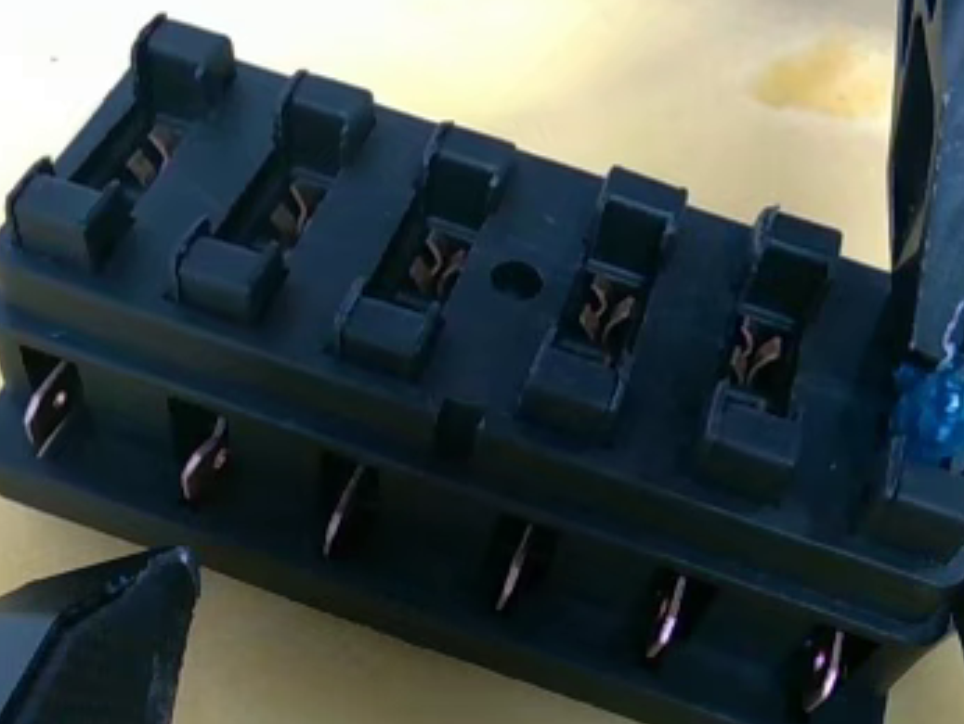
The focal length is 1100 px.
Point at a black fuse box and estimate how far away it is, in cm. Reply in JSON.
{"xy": [544, 419], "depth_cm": 9.5}
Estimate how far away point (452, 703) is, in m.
0.12
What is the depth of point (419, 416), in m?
0.10
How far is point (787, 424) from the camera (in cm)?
9.3
